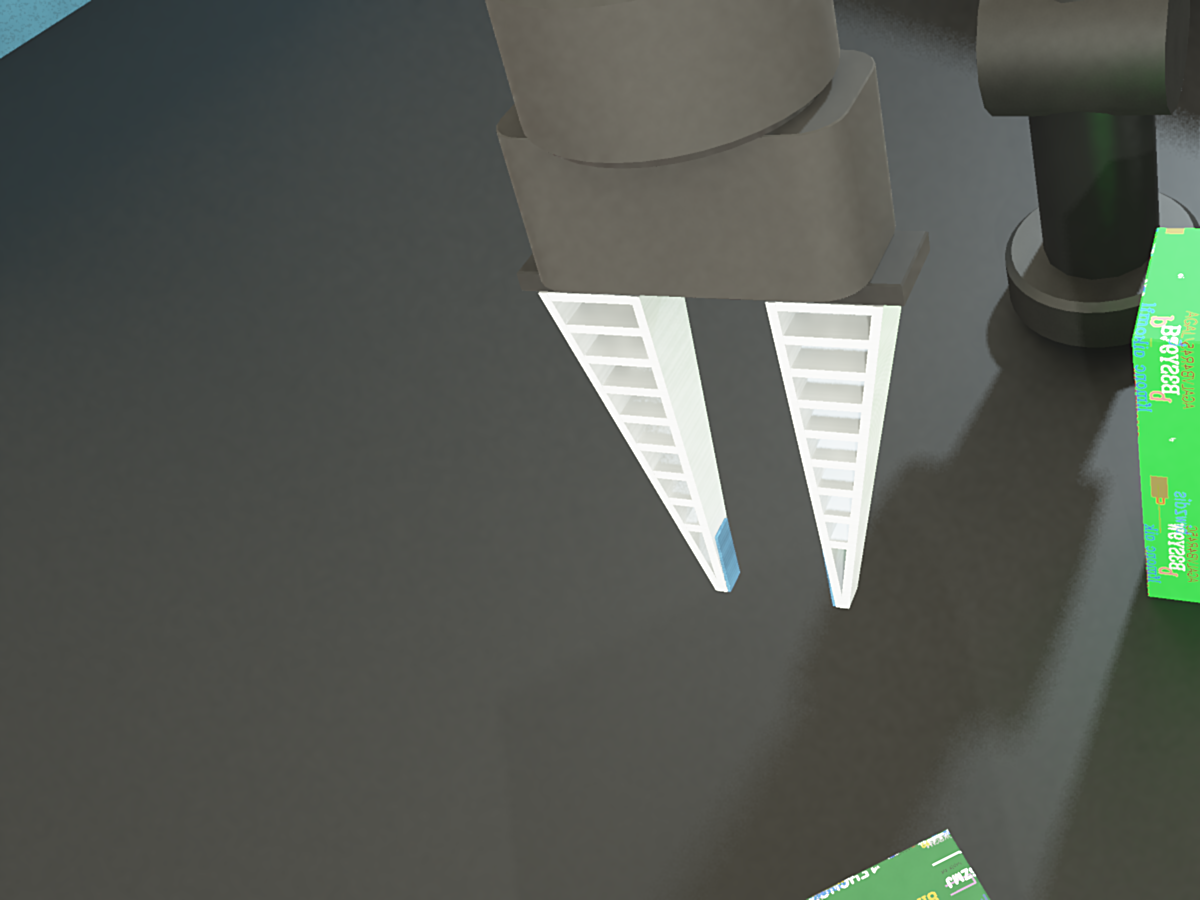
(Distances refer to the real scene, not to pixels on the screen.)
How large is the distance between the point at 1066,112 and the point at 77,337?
0.764m

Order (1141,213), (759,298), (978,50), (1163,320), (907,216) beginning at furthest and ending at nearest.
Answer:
(907,216) → (1141,213) → (978,50) → (1163,320) → (759,298)

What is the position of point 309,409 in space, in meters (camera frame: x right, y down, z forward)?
(-0.198, -0.028, 1.004)

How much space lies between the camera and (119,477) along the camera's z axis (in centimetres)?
101.7

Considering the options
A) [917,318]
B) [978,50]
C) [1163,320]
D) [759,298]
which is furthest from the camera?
[917,318]

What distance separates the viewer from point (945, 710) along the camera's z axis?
0.708 m

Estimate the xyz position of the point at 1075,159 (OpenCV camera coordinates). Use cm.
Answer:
(24.5, -15.0, 76.0)

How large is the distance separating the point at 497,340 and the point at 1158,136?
0.443 metres

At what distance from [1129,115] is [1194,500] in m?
0.210

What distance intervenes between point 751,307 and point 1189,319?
378 millimetres

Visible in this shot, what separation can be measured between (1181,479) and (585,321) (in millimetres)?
371

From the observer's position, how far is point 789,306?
347 millimetres

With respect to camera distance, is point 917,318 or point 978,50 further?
point 917,318

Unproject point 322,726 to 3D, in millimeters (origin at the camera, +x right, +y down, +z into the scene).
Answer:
(-154, 153, 817)

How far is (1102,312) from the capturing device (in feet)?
2.637

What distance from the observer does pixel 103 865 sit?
799 mm

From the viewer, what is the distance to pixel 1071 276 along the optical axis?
0.823m

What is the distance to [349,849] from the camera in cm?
75.8

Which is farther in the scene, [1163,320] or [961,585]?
[961,585]

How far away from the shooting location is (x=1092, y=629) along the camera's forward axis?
2.339ft

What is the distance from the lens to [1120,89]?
708mm

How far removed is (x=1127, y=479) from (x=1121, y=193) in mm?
150

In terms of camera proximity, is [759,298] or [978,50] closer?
[759,298]
